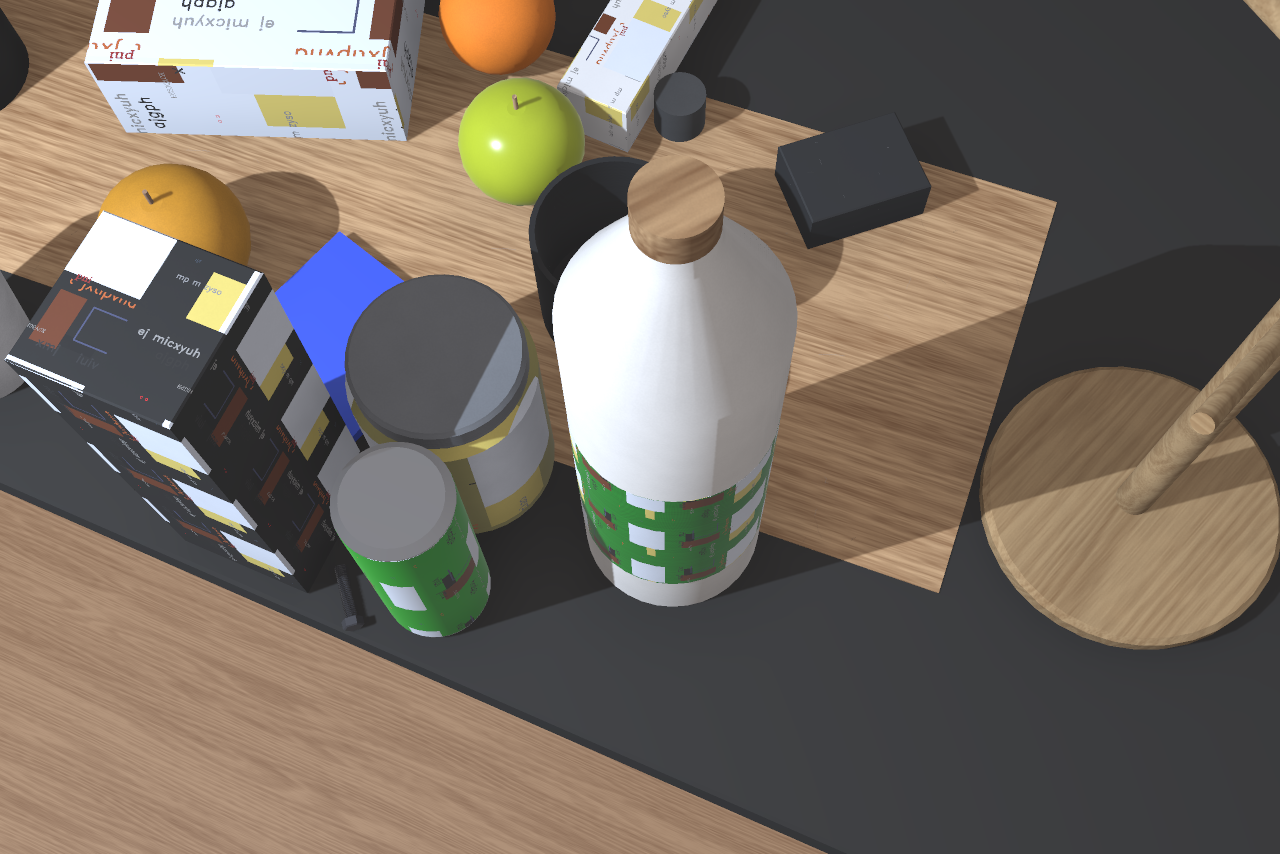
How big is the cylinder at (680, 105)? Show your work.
Real span ≈ 3.8 cm
Endpoints: (680, 72), (680, 141)
Apparent span = 141 - 72 = 69 px
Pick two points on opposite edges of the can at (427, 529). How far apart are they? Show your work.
Real span ≈ 5.1 cm
Endpoints: (364, 572), (463, 506)
Apparent span = √((463 - 364)² + (572 - 506)²) = 119 px
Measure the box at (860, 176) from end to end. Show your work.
Real span ≈ 7.4 cm
Endpoints: (786, 200), (917, 159)
Apparent span = √((917 - 786)² + (200 - 159)²) = 137 px
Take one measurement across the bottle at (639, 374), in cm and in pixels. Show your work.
Real span ≈ 8.4 cm
Endpoints: (558, 359), (782, 401)
Apparent span = √((782 - 558)² + (401 - 359)²) = 228 px
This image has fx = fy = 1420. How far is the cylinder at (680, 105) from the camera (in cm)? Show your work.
Depth = focal length × real span / apparent span = 1420 × 3.8 / 69 = 78.2 cm
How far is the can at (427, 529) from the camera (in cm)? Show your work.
Depth = focal length × real span / apparent span = 1420 × 5.1 / 119 = 60.9 cm
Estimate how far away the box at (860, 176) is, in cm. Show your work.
Depth = focal length × real span / apparent span = 1420 × 7.4 / 137 = 76.7 cm
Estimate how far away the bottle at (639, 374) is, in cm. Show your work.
Depth = focal length × real span / apparent span = 1420 × 8.4 / 228 = 52.3 cm
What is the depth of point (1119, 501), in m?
0.71
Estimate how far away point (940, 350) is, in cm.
75.9
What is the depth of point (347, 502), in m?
0.59
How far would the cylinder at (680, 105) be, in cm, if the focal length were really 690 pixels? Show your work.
Depth = focal length × real span / apparent span = 690 × 3.8 / 69 = 38.0 cm
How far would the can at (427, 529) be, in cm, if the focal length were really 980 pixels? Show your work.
Depth = focal length × real span / apparent span = 980 × 5.1 / 119 = 42.0 cm
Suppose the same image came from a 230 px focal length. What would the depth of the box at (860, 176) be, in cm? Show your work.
Depth = focal length × real span / apparent span = 230 × 7.4 / 137 = 12.4 cm
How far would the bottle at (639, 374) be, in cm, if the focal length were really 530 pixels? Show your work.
Depth = focal length × real span / apparent span = 530 × 8.4 / 228 = 19.5 cm
